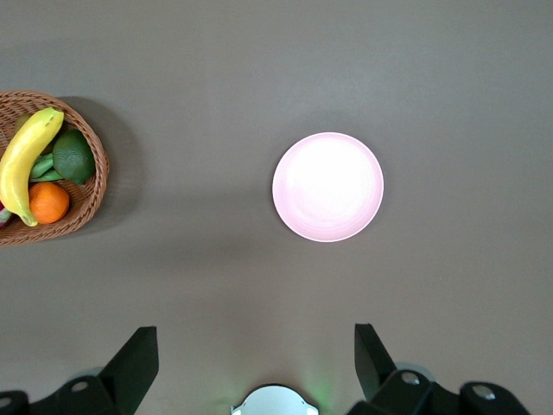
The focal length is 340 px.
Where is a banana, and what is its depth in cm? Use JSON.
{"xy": [23, 159], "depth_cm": 52.5}
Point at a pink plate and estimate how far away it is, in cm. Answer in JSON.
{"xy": [327, 187], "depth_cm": 61.5}
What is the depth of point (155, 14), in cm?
55.9
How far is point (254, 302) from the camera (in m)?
0.674
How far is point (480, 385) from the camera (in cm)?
9.9
